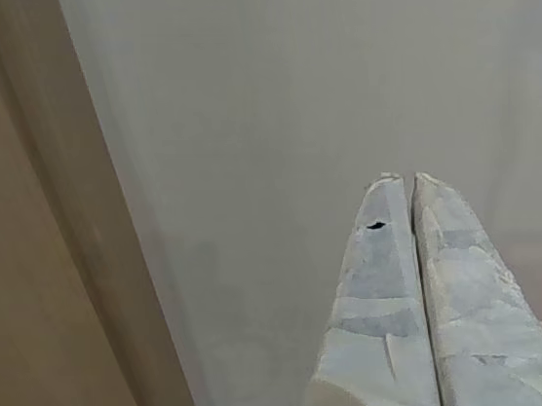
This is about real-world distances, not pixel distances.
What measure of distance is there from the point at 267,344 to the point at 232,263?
0.137 metres

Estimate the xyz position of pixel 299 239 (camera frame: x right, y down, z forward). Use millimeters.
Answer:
(32, 38, 654)

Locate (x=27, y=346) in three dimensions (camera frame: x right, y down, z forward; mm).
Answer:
(-182, 109, 505)

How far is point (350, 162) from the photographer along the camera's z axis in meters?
0.597

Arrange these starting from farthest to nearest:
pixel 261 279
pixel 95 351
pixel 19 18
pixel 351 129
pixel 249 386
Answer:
pixel 249 386 → pixel 261 279 → pixel 351 129 → pixel 95 351 → pixel 19 18

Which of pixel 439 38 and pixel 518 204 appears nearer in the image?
pixel 439 38

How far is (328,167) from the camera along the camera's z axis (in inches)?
23.62

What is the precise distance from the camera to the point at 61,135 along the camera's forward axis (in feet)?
1.352

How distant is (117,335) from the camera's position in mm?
512

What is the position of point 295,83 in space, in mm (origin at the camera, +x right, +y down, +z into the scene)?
(24, -102, 548)

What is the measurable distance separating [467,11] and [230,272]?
35.3 cm

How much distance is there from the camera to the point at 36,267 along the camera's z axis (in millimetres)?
455

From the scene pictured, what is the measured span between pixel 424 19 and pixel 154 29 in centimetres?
21.7

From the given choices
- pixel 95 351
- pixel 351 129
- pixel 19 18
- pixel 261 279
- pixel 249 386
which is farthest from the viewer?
pixel 249 386

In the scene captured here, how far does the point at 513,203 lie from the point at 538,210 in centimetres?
3.1

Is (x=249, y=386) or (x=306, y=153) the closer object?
(x=306, y=153)

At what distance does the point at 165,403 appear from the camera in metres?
0.580

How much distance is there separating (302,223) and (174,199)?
12.7cm

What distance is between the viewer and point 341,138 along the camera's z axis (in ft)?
1.904

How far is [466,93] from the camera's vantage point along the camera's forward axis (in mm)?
551

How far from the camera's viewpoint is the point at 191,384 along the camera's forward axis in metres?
0.769

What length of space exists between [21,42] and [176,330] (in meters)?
0.423

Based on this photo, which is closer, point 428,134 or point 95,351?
point 95,351
